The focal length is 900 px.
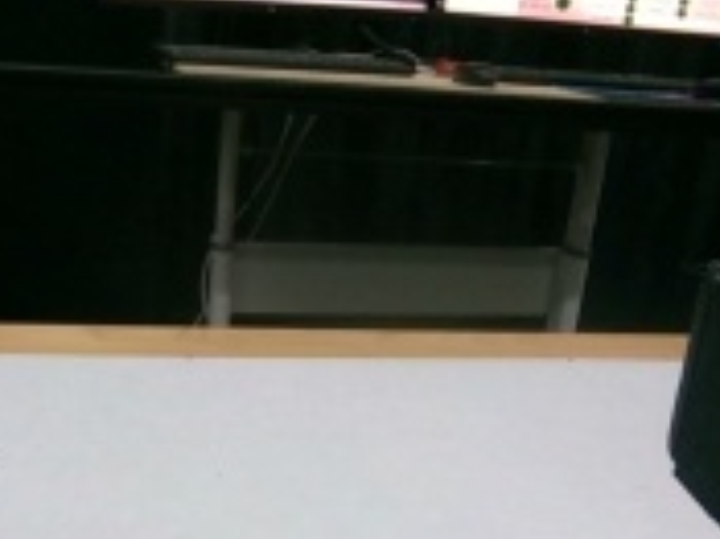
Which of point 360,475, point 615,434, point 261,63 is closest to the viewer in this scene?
point 360,475

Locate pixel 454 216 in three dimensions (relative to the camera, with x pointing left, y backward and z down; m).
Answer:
(-0.218, -2.202, -0.123)

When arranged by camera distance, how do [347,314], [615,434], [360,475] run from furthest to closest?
1. [347,314]
2. [615,434]
3. [360,475]

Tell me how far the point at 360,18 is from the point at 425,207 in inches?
22.33

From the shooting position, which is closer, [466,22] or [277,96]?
[277,96]

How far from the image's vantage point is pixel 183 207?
2.017 meters

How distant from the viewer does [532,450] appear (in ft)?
1.238

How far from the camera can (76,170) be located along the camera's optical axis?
1985mm

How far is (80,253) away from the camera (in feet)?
6.663

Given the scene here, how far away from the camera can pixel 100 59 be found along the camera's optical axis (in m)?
1.922

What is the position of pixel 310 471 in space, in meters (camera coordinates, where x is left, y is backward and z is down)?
(0.019, -0.337, 0.077)

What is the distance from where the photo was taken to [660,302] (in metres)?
2.407

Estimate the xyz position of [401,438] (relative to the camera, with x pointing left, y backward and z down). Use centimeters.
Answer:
(-1.6, -37.4, 7.1)

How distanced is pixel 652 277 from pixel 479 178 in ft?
1.816

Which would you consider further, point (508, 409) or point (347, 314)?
point (347, 314)

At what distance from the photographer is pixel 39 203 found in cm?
199.1

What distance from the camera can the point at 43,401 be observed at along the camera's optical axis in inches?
14.52

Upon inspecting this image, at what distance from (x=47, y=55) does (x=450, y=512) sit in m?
1.823

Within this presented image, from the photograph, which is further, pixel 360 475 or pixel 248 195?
pixel 248 195

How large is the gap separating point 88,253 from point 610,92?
116.2cm

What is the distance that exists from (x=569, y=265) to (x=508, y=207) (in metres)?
0.284

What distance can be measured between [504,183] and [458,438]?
1.865 m

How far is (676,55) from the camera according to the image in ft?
6.717
